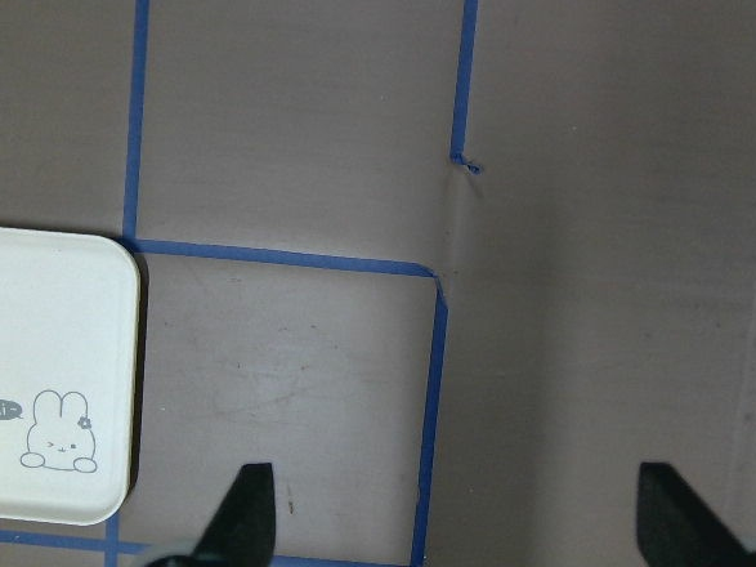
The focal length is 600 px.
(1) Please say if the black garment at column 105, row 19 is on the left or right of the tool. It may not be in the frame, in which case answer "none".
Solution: none
(2) At which pixel can you see the tray, and how far away, in centimetres? It may not be in the frame, in which case answer "none".
Solution: column 65, row 334, 45.5 cm
